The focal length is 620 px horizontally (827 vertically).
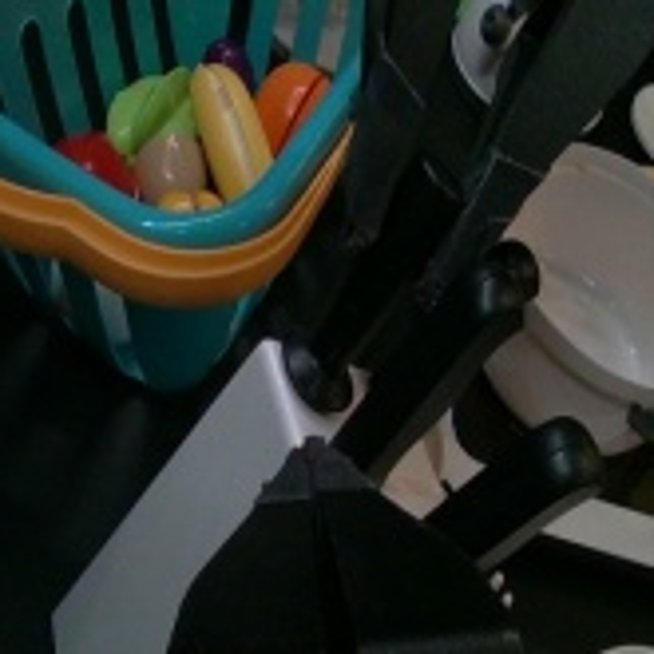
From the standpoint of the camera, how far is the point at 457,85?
51.6 centimetres

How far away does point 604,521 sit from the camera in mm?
297

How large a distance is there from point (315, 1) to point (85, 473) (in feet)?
0.866

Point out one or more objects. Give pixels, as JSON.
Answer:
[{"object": "teal basket", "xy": [21, 120]}]

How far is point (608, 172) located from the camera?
0.342 metres

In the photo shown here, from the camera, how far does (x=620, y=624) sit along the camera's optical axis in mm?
308

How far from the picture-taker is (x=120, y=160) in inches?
13.81

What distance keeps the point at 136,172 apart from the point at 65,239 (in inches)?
6.55

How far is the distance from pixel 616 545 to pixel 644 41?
205mm

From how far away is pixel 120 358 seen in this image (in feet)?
0.991

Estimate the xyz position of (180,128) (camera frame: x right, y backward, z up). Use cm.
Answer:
(-8.7, -37.1, 8.8)

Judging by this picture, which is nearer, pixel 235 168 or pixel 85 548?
pixel 85 548

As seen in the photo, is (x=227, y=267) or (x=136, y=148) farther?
(x=136, y=148)

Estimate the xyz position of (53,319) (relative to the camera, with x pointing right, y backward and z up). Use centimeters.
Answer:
(-14.4, -32.0, 0.3)

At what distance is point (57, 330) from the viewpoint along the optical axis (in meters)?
0.327

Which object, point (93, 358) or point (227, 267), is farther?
point (93, 358)

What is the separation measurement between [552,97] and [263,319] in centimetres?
23.2

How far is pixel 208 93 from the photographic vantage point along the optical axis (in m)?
0.369
